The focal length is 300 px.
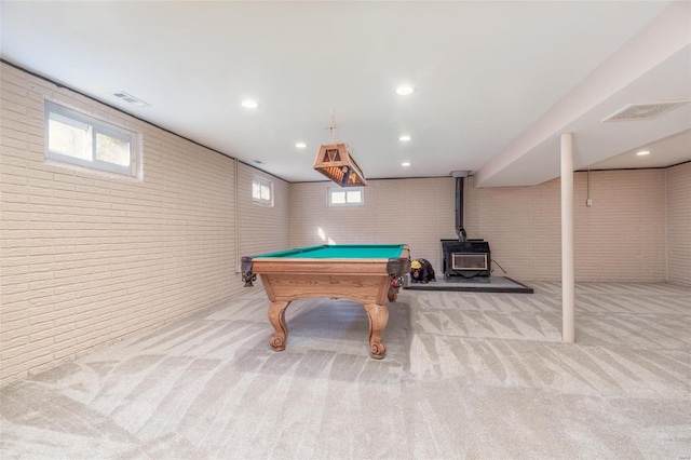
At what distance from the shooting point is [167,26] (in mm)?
1904

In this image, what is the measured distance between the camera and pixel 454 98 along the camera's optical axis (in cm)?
300

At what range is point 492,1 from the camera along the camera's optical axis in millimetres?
1718

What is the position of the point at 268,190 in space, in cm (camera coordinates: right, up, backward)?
(-178, 91, -689)

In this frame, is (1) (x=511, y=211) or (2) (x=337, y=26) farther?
(1) (x=511, y=211)

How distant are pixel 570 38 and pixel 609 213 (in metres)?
6.30

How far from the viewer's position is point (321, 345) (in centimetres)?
312

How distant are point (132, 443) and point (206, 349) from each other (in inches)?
51.5

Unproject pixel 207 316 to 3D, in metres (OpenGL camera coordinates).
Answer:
(-1.89, -1.19, -4.11)

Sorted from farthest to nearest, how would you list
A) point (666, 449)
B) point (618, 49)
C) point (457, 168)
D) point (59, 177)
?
point (457, 168) → point (59, 177) → point (618, 49) → point (666, 449)

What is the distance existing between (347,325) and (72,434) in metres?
2.58

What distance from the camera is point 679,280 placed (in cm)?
611

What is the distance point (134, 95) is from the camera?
2.86m

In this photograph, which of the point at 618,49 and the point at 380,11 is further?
the point at 618,49

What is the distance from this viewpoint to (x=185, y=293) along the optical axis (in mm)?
4137

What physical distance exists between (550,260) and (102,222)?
315 inches

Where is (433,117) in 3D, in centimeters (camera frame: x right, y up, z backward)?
(102, 131, -349)

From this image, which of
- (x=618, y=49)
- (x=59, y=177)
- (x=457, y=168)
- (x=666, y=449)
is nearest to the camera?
(x=666, y=449)

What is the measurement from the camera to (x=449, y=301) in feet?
16.0

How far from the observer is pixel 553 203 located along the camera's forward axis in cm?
673

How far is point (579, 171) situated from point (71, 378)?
29.0 feet

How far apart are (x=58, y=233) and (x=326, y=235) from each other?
546 centimetres

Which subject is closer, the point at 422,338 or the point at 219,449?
the point at 219,449
